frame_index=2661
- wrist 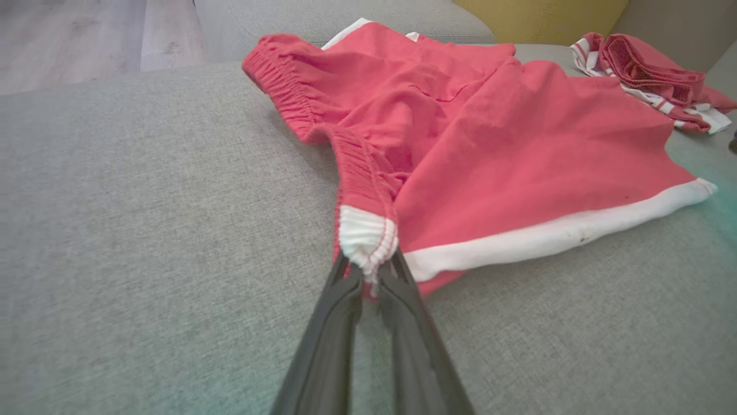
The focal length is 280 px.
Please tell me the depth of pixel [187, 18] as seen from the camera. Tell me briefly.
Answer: 53.8 in, roughly.
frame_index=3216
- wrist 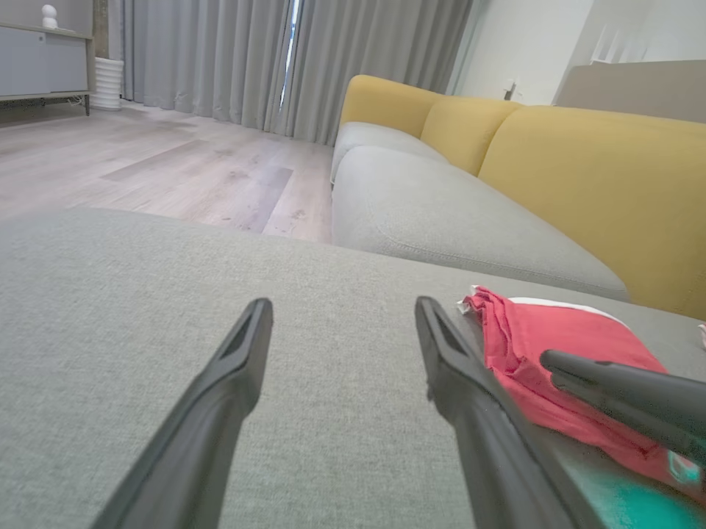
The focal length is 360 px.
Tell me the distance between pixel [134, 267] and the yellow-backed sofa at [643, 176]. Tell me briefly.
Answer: 39.5 in or so.
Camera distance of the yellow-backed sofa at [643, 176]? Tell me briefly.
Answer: About 32.1 in.
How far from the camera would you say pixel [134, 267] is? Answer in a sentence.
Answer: That's 11.6 in.
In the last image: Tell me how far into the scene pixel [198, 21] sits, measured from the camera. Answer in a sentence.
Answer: The camera is 123.2 in from pixel [198, 21].
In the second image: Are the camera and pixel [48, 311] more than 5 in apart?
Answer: yes
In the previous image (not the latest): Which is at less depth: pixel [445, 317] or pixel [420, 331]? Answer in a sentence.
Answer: It's pixel [420, 331].
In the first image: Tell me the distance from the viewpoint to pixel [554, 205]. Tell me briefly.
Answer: 5.9 in.
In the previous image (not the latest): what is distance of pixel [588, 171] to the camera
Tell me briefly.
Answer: About 7.2 in.
